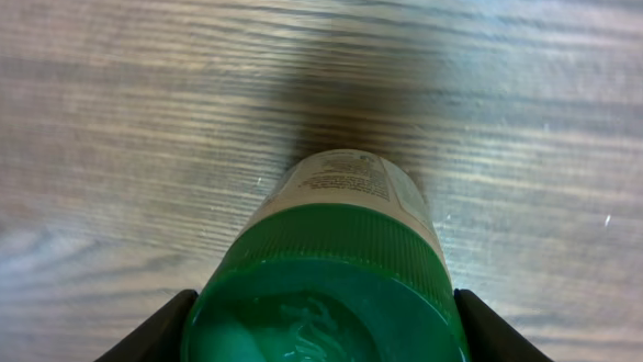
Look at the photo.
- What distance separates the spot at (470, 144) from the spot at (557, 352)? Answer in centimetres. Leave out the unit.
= 10.7
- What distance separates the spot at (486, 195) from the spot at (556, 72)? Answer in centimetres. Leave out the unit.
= 5.2
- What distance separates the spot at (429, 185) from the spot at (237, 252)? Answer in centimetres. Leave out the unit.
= 9.8
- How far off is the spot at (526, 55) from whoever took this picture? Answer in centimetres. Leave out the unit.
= 12.8
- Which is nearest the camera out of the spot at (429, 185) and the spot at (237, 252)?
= spot at (237, 252)
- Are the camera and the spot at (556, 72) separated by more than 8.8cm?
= yes
